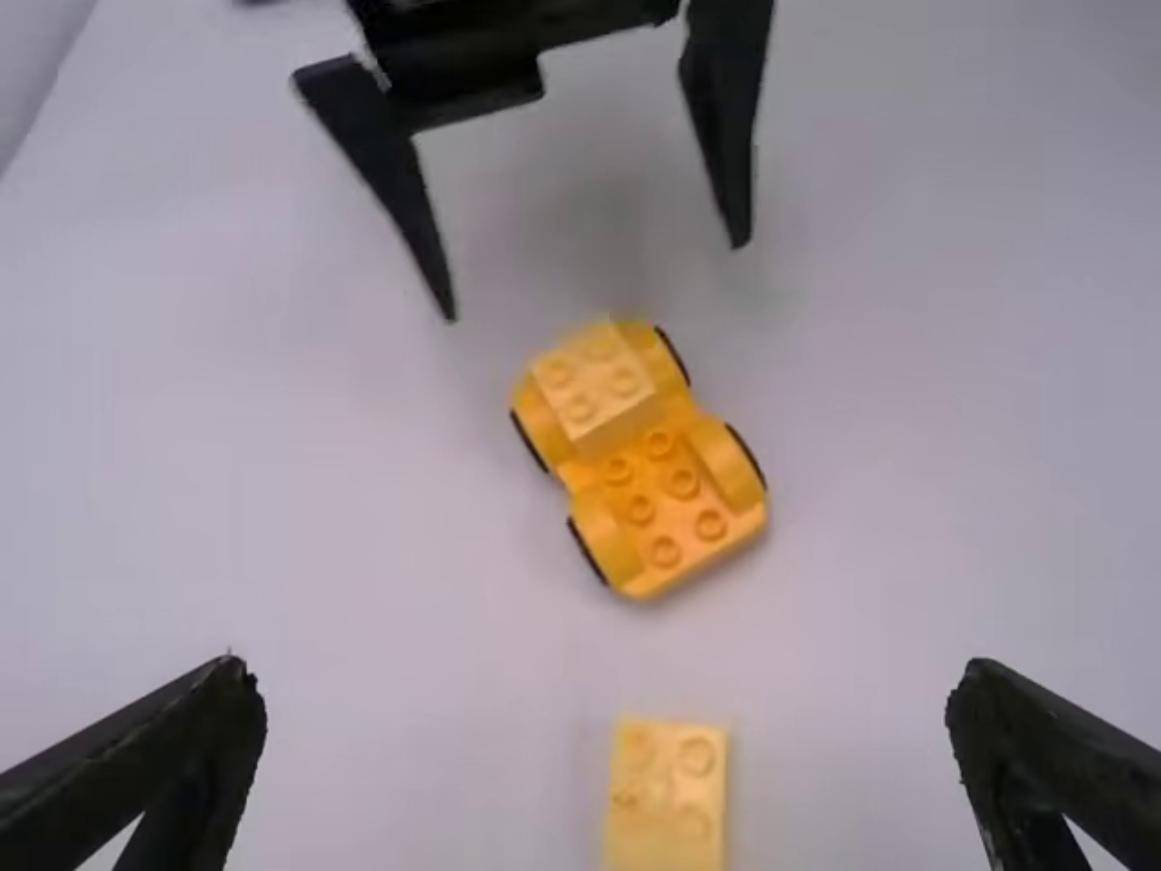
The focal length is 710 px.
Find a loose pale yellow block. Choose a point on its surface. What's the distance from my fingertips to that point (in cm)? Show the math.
Where the fingertips would meet: at (599, 699), depth: about 9.5 cm
Loose pale yellow block: at (666, 799), depth: about 19.1 cm
Ahead = object depth - fingertip depth = 19.1 - 9.5 = 9.6 cm
Right of the fingertips: about 1.9 cm
Down from the fingertips: about 6.2 cm
Distance = sqrt(ahead^2 + right^2 + down^2) = sqrt(9.6^2 + 1.9^2 + 6.2^2) = 11.6 cm
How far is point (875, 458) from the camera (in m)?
0.232
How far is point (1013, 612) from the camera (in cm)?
20.3
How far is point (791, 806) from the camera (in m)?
0.197
